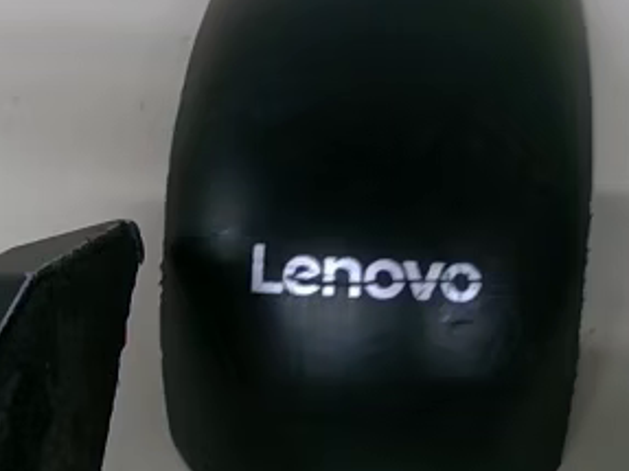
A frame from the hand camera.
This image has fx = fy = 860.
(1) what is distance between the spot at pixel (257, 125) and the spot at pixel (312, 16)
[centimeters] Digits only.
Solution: 1.9
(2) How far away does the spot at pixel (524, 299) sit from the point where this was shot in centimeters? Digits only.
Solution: 9.7
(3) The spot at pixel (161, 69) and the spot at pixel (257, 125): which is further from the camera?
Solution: spot at pixel (161, 69)
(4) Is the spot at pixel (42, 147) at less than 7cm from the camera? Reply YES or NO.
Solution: NO
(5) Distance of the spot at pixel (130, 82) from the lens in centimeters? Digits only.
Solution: 13.7
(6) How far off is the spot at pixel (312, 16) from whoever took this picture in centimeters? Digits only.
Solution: 11.5
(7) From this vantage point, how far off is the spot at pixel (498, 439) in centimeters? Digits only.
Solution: 9.8
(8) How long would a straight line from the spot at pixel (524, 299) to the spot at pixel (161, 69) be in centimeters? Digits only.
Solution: 7.2
